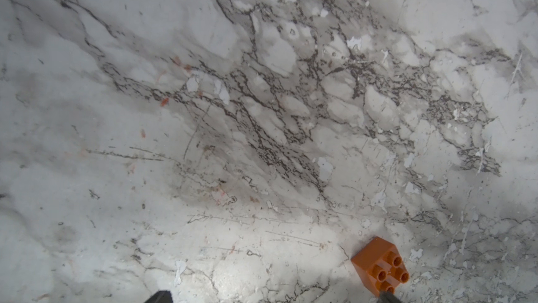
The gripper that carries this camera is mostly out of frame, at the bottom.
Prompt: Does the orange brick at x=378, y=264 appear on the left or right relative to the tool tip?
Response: Right!

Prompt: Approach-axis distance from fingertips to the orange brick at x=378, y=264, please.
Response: About 2.2 inches.

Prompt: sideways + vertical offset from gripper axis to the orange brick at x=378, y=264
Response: Right: 3.3 inches and down: 1.6 inches.

